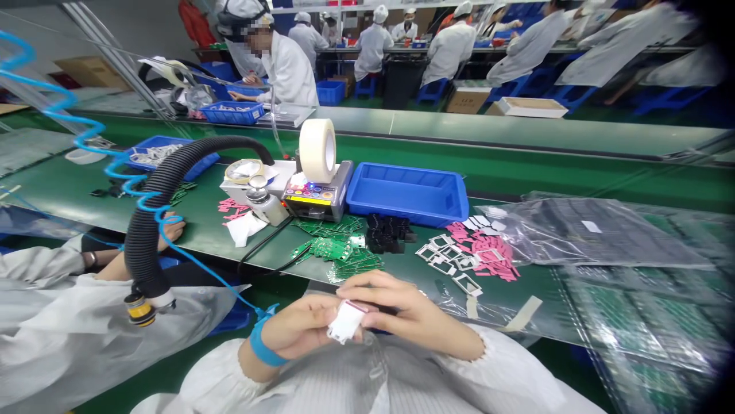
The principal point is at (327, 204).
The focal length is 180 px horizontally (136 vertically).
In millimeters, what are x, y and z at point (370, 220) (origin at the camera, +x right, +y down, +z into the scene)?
(99, 50, 416)

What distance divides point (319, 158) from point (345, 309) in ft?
0.80

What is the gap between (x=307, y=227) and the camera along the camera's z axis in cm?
41.1

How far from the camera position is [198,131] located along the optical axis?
3.460 ft

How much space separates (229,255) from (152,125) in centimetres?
121.5

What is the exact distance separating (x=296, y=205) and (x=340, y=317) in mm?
251

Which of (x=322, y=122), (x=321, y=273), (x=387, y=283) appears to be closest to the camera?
(x=387, y=283)

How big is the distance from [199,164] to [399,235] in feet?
2.17

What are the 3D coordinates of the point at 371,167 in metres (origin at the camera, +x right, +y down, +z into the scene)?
(0.116, -0.130, 0.483)

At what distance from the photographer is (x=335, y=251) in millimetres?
363

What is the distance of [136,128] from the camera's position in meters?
1.04

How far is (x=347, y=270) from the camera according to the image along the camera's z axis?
13.29 inches

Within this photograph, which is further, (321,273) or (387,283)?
(321,273)

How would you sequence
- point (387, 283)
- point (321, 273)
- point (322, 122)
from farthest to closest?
point (321, 273) → point (322, 122) → point (387, 283)

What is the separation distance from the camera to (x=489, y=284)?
33.0 cm

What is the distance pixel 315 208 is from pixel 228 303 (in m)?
0.70

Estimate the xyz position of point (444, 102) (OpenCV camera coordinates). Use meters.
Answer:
(2.149, -2.488, 3.294)

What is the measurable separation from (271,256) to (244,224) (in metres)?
0.20

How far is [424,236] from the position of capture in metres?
0.40

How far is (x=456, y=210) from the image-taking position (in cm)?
38.6

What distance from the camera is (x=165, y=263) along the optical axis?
670mm

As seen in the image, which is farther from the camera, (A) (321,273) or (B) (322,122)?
(A) (321,273)
